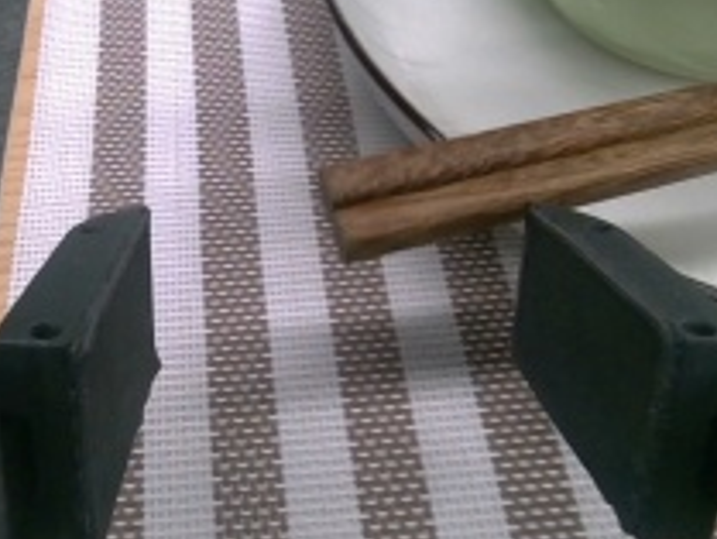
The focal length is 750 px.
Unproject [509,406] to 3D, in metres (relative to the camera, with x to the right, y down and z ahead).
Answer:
(0.025, 0.023, 0.131)

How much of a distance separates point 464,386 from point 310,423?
27 mm

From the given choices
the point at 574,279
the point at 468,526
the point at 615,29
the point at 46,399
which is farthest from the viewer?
the point at 615,29

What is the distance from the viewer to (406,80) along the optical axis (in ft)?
0.493

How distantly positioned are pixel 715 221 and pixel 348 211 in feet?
0.276

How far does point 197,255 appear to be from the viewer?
5.56 inches

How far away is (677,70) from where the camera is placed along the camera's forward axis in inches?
6.14

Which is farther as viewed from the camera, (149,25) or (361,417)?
(149,25)

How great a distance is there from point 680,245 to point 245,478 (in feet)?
0.286

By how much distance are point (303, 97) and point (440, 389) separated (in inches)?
2.83

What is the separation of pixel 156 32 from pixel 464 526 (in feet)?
0.417

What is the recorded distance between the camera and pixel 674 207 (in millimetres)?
147

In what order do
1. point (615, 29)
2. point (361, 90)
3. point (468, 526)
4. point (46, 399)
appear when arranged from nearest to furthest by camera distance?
point (46, 399) < point (468, 526) < point (615, 29) < point (361, 90)

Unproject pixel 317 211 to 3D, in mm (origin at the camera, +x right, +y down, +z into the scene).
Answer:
(-9, -12, 149)

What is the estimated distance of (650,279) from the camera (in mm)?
82

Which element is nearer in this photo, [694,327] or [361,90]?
[694,327]

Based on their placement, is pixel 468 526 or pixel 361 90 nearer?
pixel 468 526

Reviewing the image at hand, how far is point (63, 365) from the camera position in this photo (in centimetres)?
6.5

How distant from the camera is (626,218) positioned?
14.3 centimetres

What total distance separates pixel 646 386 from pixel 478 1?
0.119m

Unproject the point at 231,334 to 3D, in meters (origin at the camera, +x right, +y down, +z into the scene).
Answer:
(-0.023, 0.012, 0.133)

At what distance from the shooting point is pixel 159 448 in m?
0.122

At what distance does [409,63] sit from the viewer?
0.509 feet
